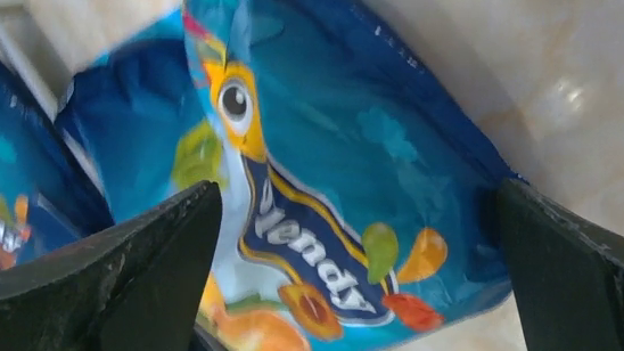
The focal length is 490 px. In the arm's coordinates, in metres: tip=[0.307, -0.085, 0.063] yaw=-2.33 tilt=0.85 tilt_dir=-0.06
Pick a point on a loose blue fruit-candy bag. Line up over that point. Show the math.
Loose blue fruit-candy bag: at (344, 165)
Spot straight below the gripper: (358, 189)
Gap right in the picture ≈ -0.003 m
Gap up in the picture ≈ 0.009 m
Picture right, in the arm's axes = (cos(yaw), sin(yaw)) = (cos(-2.33), sin(-2.33)) = (-0.688, -0.725)
Picture up, in the arm's axes = (-sin(yaw), cos(yaw)) = (0.725, -0.688)
Move = gap right × picture right + gap up × picture up = -0.003 × (-0.688, -0.725) + 0.009 × (0.725, -0.688) = (0.009, -0.004) m
Target = tip + move = (0.307, -0.085) + (0.009, -0.004) = (0.316, -0.089) m
Length of the move = √(0.009² + (-0.004)²) = 0.010 m
Lined up to begin with (within 0.02 m)? 0.010 < 0.02, so yes
